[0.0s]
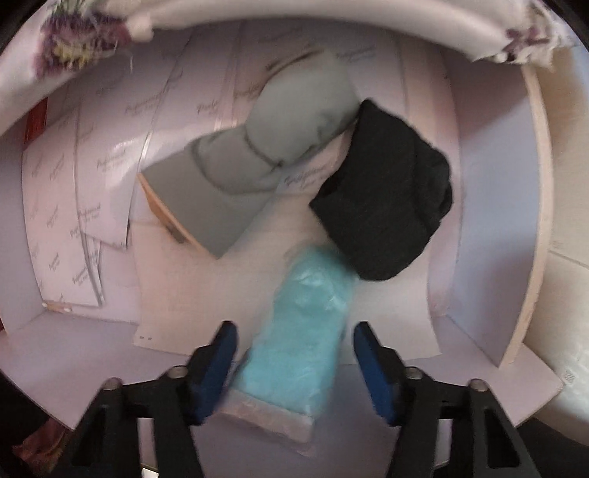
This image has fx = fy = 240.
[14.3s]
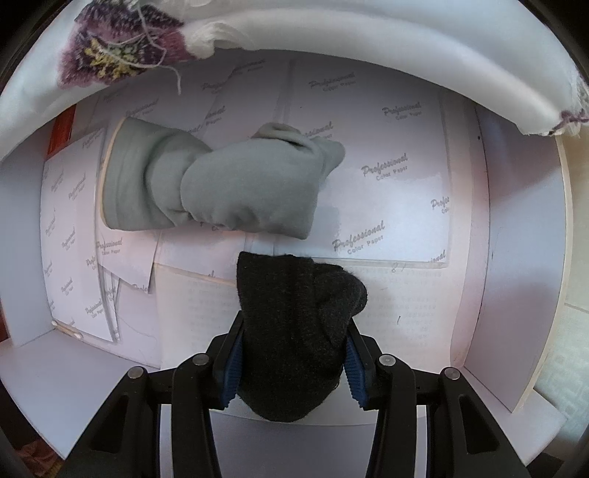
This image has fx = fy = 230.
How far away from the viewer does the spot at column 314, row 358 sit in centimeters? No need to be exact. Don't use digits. nine centimetres
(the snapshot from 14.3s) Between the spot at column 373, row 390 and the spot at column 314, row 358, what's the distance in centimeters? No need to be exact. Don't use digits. three centimetres
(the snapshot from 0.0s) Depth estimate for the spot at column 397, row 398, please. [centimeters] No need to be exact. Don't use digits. six centimetres
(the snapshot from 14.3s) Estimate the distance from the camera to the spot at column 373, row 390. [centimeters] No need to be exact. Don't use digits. six centimetres
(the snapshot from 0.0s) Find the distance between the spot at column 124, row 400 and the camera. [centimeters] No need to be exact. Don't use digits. five centimetres
